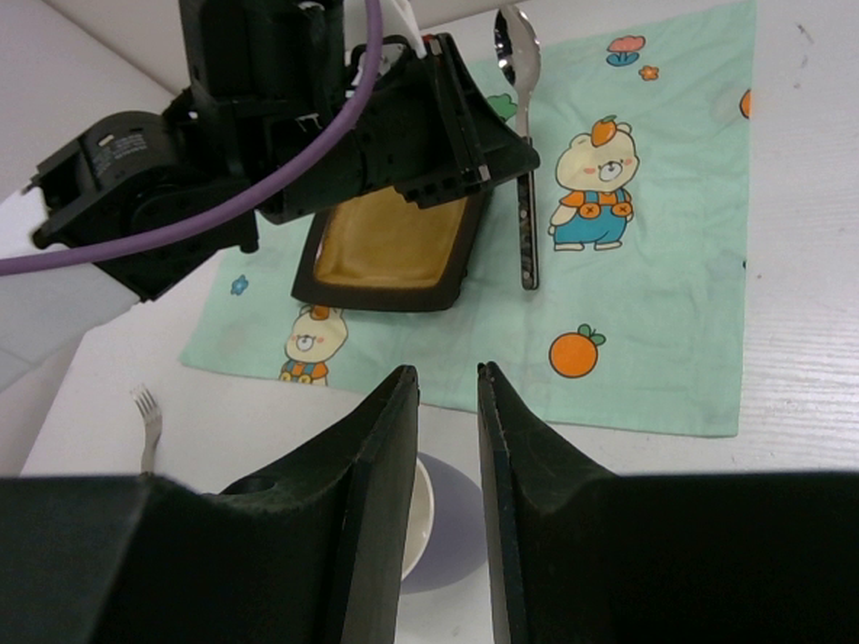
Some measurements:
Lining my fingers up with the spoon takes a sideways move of 1.6 inches right.
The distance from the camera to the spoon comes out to 16.5 inches.
